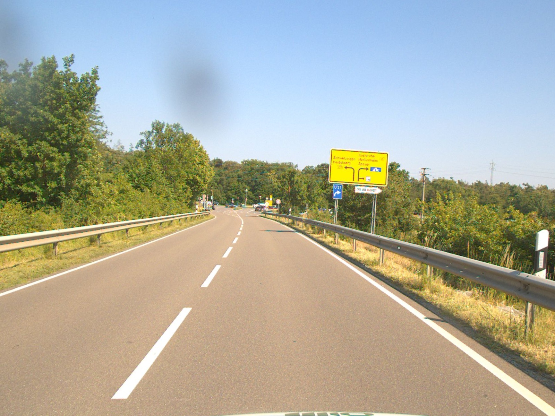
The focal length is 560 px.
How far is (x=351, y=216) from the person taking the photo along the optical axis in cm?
4329

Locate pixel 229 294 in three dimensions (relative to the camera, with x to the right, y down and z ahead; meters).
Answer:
(-0.81, 1.40, 9.51)

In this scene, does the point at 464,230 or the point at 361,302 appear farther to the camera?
the point at 464,230

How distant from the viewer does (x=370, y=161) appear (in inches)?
1184

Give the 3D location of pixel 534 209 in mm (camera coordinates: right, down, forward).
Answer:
(8660, 60, 18547)

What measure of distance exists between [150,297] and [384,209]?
92.8ft

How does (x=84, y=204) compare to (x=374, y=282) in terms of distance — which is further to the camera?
(x=84, y=204)

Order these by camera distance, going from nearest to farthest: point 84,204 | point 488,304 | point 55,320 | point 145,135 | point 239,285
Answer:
point 55,320, point 488,304, point 239,285, point 84,204, point 145,135

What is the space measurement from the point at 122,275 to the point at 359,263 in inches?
235

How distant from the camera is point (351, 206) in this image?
133 ft

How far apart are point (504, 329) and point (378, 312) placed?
1824mm

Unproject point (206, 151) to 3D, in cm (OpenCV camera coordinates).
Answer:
(-916, -700, 7336)

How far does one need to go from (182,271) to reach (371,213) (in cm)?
2466

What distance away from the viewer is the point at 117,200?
3302 cm

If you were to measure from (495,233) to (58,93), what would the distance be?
17.4 metres

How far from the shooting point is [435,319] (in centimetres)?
740

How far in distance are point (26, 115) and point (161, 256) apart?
35.2ft

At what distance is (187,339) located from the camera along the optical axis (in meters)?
6.38

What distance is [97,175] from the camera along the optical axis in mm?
28768

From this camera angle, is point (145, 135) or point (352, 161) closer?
point (352, 161)

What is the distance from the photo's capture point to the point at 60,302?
878cm

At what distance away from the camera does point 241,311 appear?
805 centimetres

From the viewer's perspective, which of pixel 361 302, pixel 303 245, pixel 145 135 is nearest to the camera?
pixel 361 302
